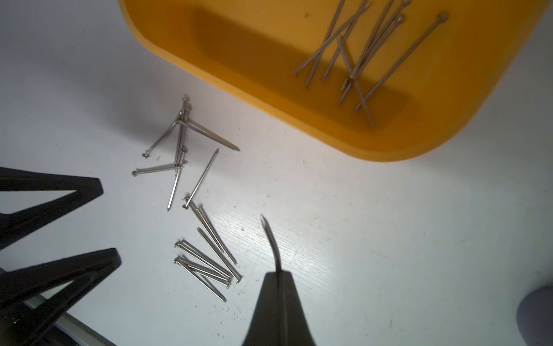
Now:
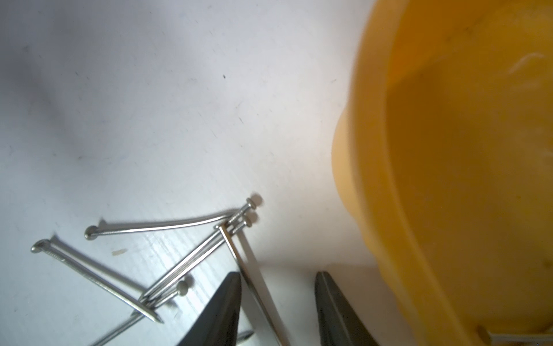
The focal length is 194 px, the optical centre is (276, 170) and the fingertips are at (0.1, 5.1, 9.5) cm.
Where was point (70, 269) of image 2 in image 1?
[148, 175]
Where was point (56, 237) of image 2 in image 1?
[137, 168]
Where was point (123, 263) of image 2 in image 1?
[162, 160]
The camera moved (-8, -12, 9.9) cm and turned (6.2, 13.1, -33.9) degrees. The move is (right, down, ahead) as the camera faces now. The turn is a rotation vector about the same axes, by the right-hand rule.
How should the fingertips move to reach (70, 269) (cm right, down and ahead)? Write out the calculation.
Same point in image 1: (148, 175)
Lens distortion: small
With the camera's turn undone = (148, 175) rotated by (-6.2, -13.1, 33.9) degrees = (95, 98)
Shift in y = 98 - 269 = -171 px
Pixels from centre = 98 - 170 = -72 px
Depth = (focal length × move down - pixels from centre × move ahead) / shift = (194 × (-12) - (-72) × 9.9) / (-171) = (-2328 - (-712.8)) / (-171) = -1615.2 / (-171) = 9.4 cm
Right of the camera ≈ -10.0 cm
Down from the camera ≈ 4.5 cm
From the fingertips = (right, down, depth) - fingertips = (-10.0, 4.5, 9.4) - (0.1, 5.1, 9.5) = (-10.1, -0.6, -0.1) cm
Between the fingers? no
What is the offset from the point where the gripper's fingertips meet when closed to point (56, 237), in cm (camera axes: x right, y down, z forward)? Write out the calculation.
Same point in image 1: (137, 168)
Lens distortion: small
With the camera's turn undone = (137, 168) rotated by (-6.2, -13.1, 33.9) degrees = (88, 83)
Shift in y = 83 - 237 = -154 px
Pixels from centre = 83 - 170 = -87 px
Depth = (focal length × move down - pixels from centre × move ahead) / shift = (194 × (-12) - (-87) × 9.9) / (-154) = (-2328 - (-861.3)) / (-154) = -1466.7 / (-154) = 9.5 cm
Right of the camera ≈ -10.7 cm
Down from the camera ≈ 3.1 cm
From the fingertips = (right, down, depth) - fingertips = (-10.7, 3.1, 9.5) - (0.1, 5.1, 9.5) = (-10.8, -2.0, 0.0) cm
Between the fingers? no
